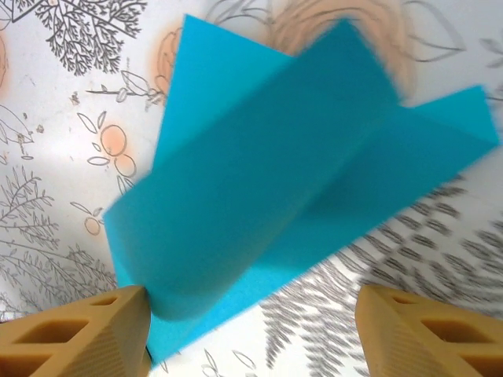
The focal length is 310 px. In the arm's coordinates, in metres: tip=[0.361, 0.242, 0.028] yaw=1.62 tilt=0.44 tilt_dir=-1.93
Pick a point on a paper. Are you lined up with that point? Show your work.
Paper: at (275, 181)
Spot straight below the gripper: (263, 287)
Offset right in the image ~ 0.005 m
Offset up in the image ~ 0.038 m
Image right, in the arm's axes = (cos(yaw), sin(yaw)) = (cos(1.62), sin(1.62)) = (-0.049, 0.999)
Image up, in the arm's axes = (-sin(yaw), cos(yaw)) = (-0.999, -0.049)
Move = offset right * image right + offset up * image up = 0.005 * (-0.049, 0.999) + 0.038 * (-0.999, -0.049) = (-0.038, 0.003) m
Target = tip + move = (0.361, 0.242) + (-0.038, 0.003) = (0.323, 0.245) m
Distance to move = sqrt((-0.038)**2 + 0.003**2) = 0.038 m
Lined up (within 0.02 m)? 0.038 >= 0.02, so no
